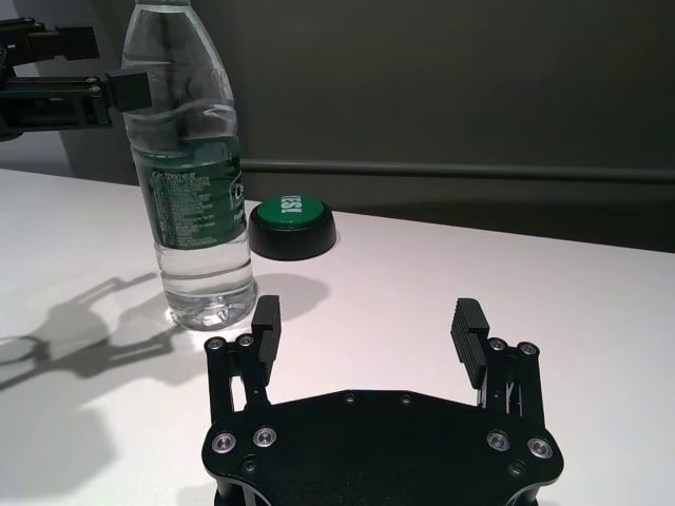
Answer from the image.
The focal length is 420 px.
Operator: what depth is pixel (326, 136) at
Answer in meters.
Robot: 0.899 m.
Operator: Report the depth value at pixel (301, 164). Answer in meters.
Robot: 0.733 m.
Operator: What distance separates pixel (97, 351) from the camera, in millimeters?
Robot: 276 mm.
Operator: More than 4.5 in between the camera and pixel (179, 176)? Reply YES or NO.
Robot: YES.
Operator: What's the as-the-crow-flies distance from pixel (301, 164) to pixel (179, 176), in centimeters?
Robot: 51.4 cm.
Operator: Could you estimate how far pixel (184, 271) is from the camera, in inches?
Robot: 10.4 in.
